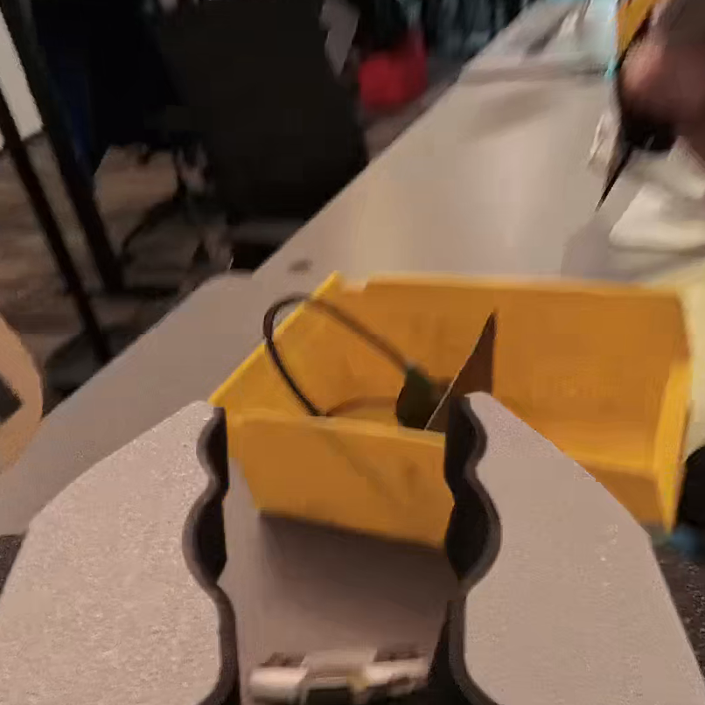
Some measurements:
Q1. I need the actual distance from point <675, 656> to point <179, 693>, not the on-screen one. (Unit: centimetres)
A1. 5.3 centimetres.

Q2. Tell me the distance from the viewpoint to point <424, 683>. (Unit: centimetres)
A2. 35.8 centimetres.

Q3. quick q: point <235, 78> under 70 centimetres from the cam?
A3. No.

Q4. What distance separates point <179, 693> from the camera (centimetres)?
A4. 6.7 centimetres.

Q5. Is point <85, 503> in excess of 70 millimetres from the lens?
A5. Yes.

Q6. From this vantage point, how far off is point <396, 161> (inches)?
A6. 55.6 inches.

